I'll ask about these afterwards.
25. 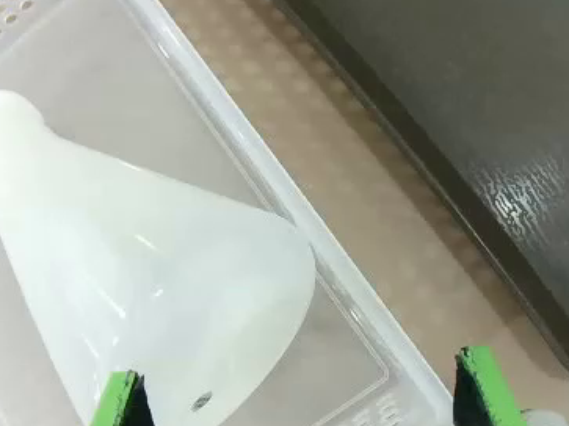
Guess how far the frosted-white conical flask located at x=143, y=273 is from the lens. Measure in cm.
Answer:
Estimated at 18.0 centimetres.
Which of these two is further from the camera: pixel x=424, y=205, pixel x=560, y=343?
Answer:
Pixel x=424, y=205, it's more distant.
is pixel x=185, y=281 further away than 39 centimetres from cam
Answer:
nope
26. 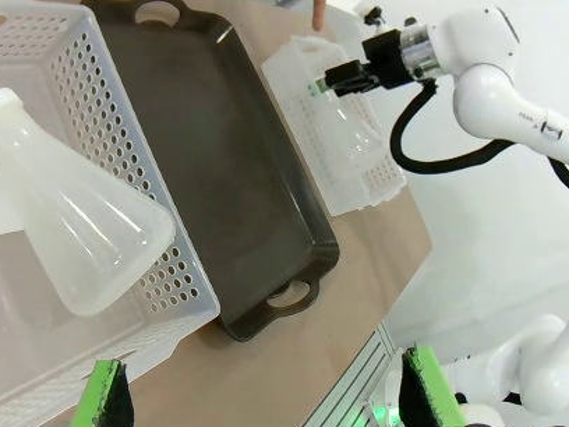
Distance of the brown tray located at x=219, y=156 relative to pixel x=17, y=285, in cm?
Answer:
I get 32.0 centimetres.
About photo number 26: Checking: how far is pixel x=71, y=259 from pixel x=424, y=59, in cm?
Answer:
Best guess: 57.8 centimetres.
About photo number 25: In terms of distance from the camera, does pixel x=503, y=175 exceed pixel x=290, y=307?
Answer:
yep
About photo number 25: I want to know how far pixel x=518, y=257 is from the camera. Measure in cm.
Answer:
Maybe 24.1 centimetres.
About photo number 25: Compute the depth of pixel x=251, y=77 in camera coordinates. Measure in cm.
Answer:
Looks like 27.1 centimetres.
